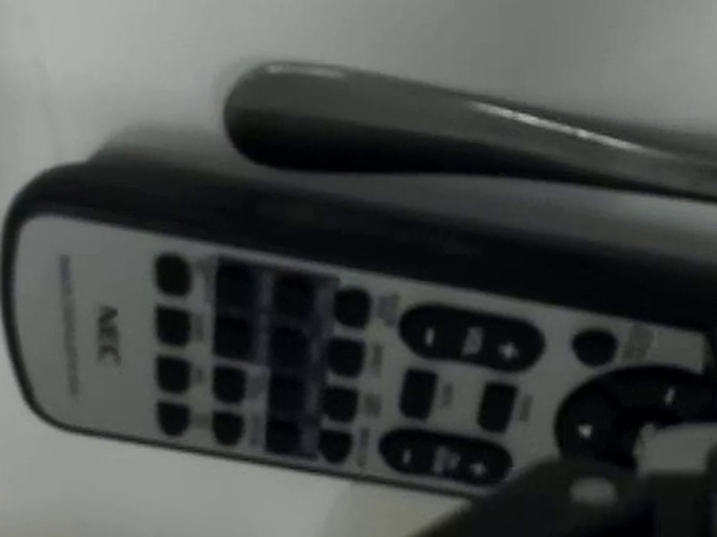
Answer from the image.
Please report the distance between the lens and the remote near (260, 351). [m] ~0.179 meters.
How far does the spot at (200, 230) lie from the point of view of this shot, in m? ~0.169 meters.
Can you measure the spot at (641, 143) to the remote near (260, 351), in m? ~0.062 meters.
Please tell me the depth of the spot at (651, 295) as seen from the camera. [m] ~0.168 meters.
